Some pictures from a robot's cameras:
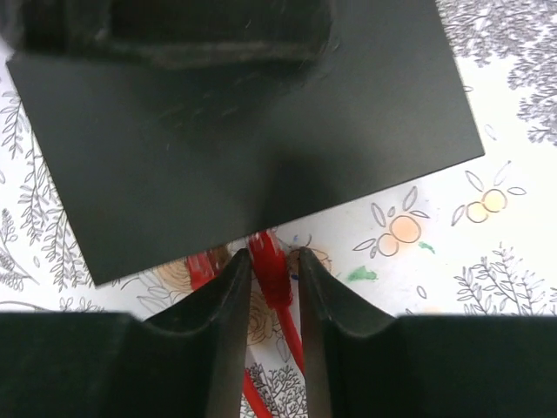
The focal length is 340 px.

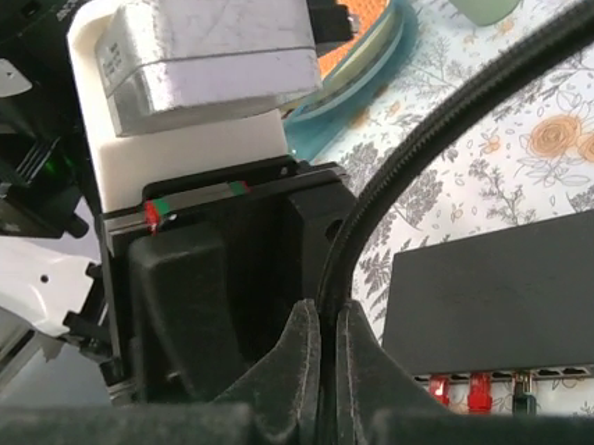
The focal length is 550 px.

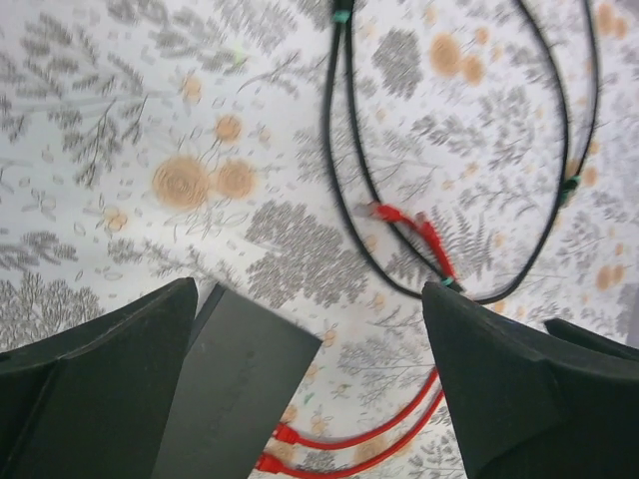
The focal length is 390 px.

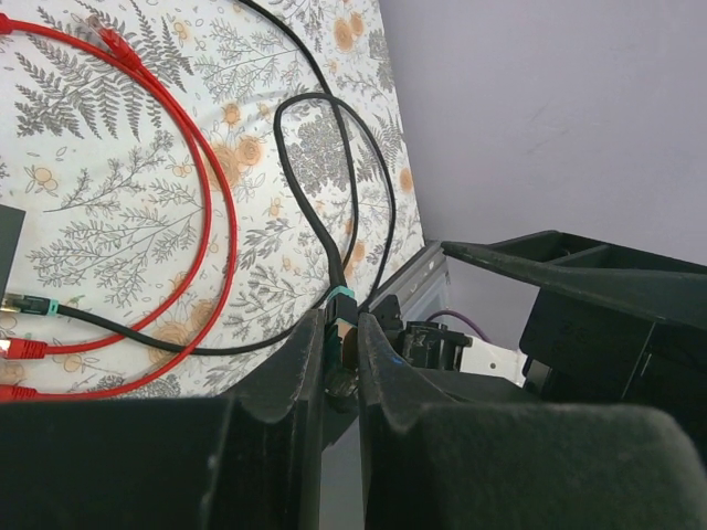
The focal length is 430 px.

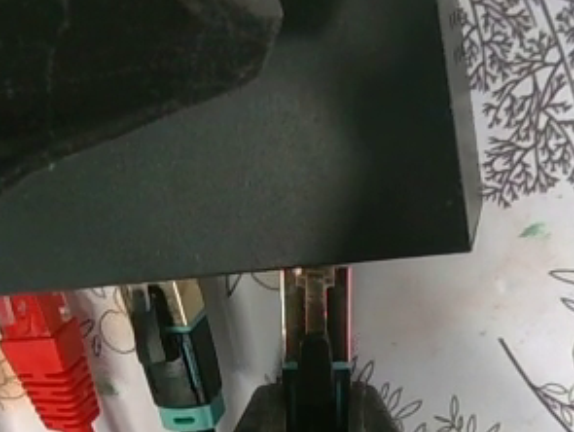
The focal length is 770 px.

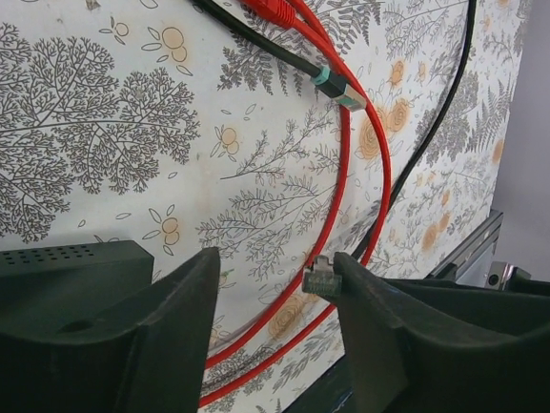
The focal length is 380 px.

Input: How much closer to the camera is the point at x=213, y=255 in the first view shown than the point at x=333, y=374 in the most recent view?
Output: 24 centimetres.
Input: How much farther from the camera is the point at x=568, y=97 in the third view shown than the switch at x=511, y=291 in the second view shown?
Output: 15 centimetres.
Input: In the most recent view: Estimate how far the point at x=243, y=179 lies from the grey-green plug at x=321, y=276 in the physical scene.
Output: 13 centimetres.
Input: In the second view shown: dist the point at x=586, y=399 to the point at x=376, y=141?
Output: 33 centimetres.
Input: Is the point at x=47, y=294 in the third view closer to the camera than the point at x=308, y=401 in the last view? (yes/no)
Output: Yes.
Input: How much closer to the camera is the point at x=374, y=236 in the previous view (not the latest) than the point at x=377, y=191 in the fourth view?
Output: 53 centimetres.
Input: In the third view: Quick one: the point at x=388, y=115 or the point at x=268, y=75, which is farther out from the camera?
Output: The point at x=388, y=115.
